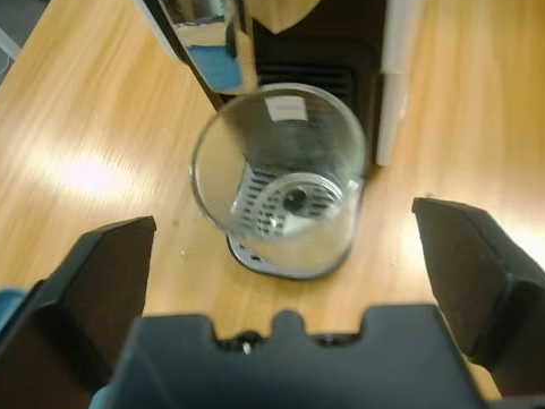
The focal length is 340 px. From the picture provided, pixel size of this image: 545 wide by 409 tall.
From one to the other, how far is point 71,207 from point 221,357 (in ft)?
0.976

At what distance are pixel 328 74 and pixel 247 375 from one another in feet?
0.431

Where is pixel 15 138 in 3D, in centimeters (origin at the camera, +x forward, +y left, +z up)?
(34.9, 25.4, 6.4)

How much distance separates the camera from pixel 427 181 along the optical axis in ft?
0.760

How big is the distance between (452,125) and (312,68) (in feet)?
0.490

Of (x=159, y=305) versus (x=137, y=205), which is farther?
(x=137, y=205)

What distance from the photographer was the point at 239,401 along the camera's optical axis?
4.4 cm

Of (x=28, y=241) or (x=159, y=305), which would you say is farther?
(x=28, y=241)

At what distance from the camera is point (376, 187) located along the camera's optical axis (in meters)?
0.239

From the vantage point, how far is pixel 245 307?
0.744 ft

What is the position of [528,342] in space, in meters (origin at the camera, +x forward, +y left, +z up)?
(0.070, -0.057, -0.031)

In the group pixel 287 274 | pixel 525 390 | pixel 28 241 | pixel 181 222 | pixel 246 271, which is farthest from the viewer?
pixel 28 241

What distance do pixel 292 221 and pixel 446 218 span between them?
123mm

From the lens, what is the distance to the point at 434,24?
0.284m

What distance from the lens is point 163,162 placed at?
293mm

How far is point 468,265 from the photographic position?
8.5 centimetres

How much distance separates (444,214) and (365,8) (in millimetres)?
73

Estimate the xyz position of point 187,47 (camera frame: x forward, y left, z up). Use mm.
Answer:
(113, 27, 49)

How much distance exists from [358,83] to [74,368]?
14.2 centimetres

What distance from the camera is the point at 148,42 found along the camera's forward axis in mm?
357

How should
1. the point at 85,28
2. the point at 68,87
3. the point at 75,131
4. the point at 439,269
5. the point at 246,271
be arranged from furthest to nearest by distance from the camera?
the point at 85,28 > the point at 68,87 > the point at 75,131 > the point at 246,271 > the point at 439,269

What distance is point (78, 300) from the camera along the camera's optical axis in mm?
77

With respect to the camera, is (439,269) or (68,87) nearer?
(439,269)
